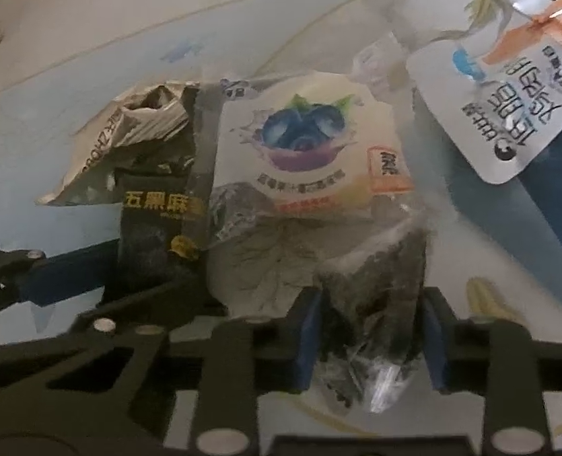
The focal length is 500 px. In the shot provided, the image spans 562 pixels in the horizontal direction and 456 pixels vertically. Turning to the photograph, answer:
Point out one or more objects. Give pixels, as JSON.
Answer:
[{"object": "clear packet", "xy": [374, 294]}]

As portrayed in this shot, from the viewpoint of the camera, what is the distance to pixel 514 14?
0.211m

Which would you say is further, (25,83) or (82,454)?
(25,83)

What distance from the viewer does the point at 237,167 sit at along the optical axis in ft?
0.643

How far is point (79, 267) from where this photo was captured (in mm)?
200

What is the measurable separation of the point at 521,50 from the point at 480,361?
16.1cm

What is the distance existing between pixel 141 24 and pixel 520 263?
0.333m

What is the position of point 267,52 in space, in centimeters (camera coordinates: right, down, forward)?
(-1.0, -10.3, 28.5)

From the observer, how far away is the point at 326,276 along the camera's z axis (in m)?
0.143

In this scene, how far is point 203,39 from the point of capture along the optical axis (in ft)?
1.048

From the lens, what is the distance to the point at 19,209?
0.328 m

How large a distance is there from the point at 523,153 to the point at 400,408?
0.367ft

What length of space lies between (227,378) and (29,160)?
34.0cm

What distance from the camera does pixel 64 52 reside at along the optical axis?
16.15 inches

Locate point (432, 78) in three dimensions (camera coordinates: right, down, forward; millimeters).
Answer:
(65, -65, 203)

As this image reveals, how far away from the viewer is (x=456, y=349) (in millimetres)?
94

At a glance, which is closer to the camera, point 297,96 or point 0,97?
point 297,96

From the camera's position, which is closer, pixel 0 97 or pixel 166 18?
pixel 166 18
